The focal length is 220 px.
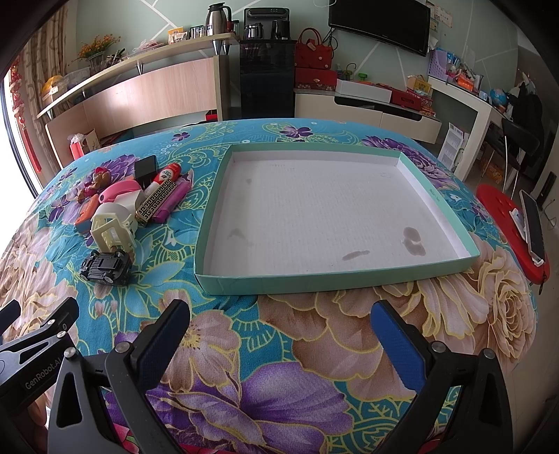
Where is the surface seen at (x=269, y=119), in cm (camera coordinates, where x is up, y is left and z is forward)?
(27.7, 2.0, 43.5)

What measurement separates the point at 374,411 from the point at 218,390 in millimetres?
114

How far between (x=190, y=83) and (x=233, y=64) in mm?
325

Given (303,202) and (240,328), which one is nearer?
(240,328)

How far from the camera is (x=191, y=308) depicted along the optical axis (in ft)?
0.534

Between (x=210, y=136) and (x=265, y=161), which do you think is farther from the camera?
(x=210, y=136)

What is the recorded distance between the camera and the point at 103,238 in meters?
0.167

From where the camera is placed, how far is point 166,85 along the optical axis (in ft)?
3.353

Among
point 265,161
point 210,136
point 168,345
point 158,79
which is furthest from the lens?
point 158,79

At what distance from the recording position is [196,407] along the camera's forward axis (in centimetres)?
10.9

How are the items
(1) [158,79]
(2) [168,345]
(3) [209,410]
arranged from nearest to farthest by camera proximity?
(2) [168,345] < (3) [209,410] < (1) [158,79]

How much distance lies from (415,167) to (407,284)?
0.207 metres

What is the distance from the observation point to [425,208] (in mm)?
251

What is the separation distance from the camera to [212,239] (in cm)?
20.4

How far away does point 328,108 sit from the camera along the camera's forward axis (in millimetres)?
1189

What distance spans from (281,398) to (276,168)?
28.1 cm

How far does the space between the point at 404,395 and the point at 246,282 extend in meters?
0.156

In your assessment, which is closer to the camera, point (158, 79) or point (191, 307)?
point (191, 307)

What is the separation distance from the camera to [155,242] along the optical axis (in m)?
0.209

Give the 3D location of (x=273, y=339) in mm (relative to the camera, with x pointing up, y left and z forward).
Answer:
(-74, 4, 147)

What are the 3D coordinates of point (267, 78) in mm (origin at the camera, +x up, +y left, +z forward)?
(951, 65, 995)

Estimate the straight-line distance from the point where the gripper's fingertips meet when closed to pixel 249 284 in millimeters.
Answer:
36

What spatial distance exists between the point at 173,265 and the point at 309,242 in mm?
135

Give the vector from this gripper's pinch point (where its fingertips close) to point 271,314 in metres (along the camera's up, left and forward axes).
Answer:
(-0.022, 0.007, 0.034)

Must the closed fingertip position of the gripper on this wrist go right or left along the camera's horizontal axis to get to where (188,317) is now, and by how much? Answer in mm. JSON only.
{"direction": "left", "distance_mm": 49}

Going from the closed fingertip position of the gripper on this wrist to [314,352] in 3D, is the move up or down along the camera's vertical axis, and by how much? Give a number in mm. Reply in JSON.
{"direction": "down", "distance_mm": 46}

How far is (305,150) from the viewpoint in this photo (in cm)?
31.1
